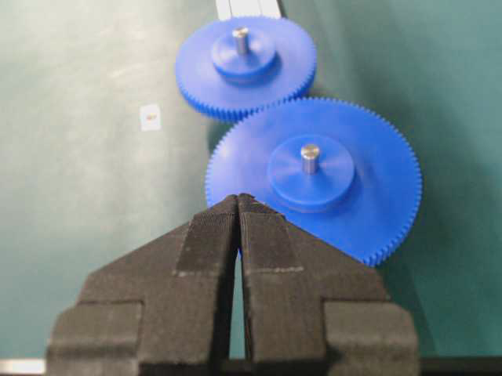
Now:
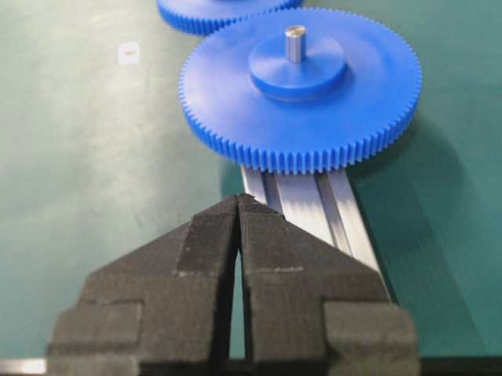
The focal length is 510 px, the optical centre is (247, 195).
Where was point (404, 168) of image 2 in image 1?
[405, 257]
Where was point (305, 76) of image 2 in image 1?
[318, 189]
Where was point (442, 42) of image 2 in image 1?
[444, 114]
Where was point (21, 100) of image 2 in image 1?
[53, 170]
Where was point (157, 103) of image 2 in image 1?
[180, 177]
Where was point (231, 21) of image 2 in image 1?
[249, 112]
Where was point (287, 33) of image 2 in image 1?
[302, 153]
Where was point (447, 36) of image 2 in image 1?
[449, 107]
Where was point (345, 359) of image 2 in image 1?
on the gripper
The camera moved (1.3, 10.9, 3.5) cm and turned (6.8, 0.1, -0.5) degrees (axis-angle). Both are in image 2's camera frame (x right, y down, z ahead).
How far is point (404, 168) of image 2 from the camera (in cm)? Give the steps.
In image 1: (405, 257)
Lens distortion: small
Without the rotation = (405, 257) rotated by (-6.8, -0.1, 0.5) degrees = (407, 321)
Parallax in y = 321 - 168 = 153 px
Pixels from centre = 321 - 195 = 126 px
Depth = (focal length · move down - pixels from centre · move ahead) / parallax = (510 · 10.9 - 126 · 3.5) / 153 = (5559 - 441) / 153 = 5118 / 153 = 33.5 cm
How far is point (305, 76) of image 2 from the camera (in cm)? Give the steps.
In image 1: (318, 189)
Lens distortion: small
Without the rotation = (318, 189) rotated by (-6.8, -0.1, 0.5) degrees = (317, 250)
Parallax in y = 250 - 76 = 174 px
Pixels from centre = 250 - 195 = 55 px
Depth = (focal length · move down - pixels from centre · move ahead) / parallax = (510 · 10.9 - 55 · 3.5) / 174 = (5559 - 192.5) / 174 = 5366.5 / 174 = 30.8 cm
